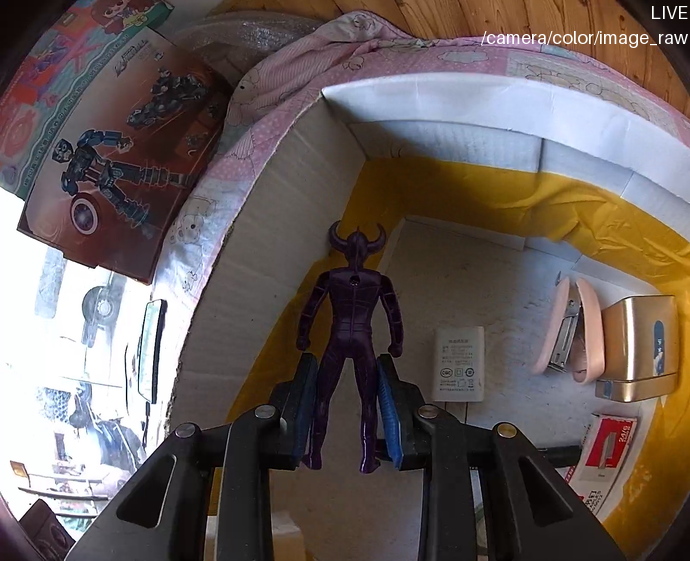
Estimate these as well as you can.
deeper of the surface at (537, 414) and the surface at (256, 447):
The surface at (537, 414).
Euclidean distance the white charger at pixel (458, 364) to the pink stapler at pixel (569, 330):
0.068 metres.
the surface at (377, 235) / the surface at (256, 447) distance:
0.136 metres.
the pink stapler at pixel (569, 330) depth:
0.104 metres.
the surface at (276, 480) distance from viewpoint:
0.181 metres.
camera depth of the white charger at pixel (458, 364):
0.130 metres.
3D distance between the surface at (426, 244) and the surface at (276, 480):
0.226 metres.
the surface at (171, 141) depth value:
0.363 metres.
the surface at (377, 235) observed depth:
0.164 metres.
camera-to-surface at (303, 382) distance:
0.097 metres.
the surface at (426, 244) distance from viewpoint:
0.176 metres.
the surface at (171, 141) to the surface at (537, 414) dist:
0.621 metres.
